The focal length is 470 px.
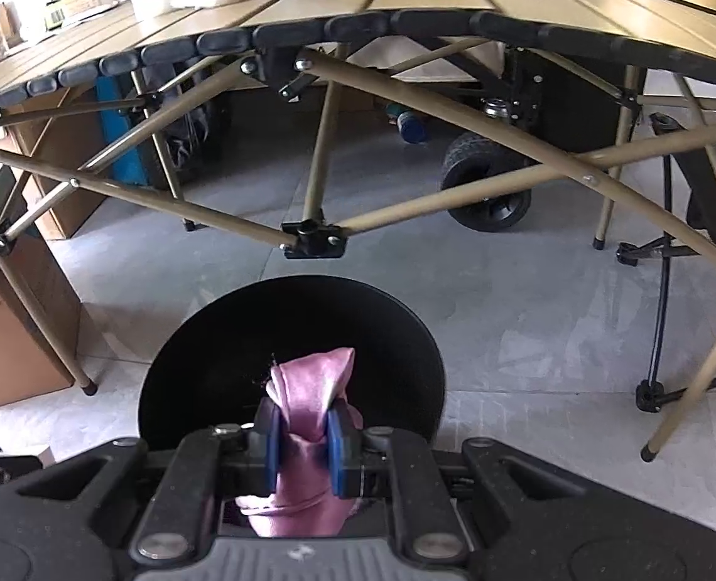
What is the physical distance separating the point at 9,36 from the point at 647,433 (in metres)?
2.051

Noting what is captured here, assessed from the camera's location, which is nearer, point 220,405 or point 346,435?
point 346,435

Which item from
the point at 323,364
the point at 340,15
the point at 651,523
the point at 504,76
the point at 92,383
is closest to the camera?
the point at 651,523

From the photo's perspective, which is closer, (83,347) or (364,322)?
(364,322)

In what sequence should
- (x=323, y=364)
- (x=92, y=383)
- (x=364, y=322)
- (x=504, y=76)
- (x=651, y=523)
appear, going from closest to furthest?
1. (x=651, y=523)
2. (x=323, y=364)
3. (x=364, y=322)
4. (x=92, y=383)
5. (x=504, y=76)

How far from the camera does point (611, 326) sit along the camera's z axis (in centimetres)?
67.1

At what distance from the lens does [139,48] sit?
190 mm

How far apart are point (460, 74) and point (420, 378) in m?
0.577

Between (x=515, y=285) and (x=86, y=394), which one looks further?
(x=515, y=285)

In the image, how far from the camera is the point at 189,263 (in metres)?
0.862

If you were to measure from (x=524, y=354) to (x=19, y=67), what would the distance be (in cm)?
70.2

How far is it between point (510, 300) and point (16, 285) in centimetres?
72.4

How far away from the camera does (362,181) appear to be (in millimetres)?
1021

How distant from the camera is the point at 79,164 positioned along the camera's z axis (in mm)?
963

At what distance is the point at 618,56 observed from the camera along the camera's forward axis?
154 millimetres

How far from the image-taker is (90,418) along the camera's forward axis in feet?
2.015

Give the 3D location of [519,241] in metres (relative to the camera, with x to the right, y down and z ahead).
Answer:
(0.302, -0.090, 0.832)

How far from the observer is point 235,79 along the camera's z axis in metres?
0.281

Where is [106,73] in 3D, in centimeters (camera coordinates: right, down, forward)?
(-12.6, -11.4, 19.6)

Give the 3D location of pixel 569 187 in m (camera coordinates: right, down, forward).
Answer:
(0.479, -0.229, 0.954)

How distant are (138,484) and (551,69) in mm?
785

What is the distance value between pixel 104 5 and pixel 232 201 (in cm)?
54.2

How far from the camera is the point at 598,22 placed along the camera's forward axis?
0.168m
